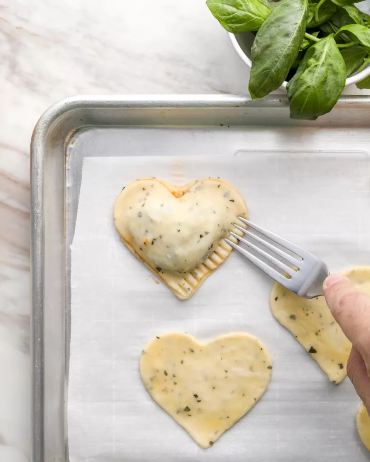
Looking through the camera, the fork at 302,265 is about 43 centimeters away.
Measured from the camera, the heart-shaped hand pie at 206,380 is 44 centimeters away.
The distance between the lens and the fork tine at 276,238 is 44 centimeters.
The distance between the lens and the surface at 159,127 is 45 centimeters.
